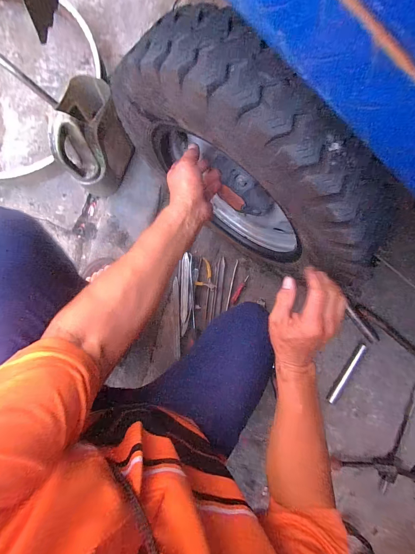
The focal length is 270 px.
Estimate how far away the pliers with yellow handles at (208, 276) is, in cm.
74.0
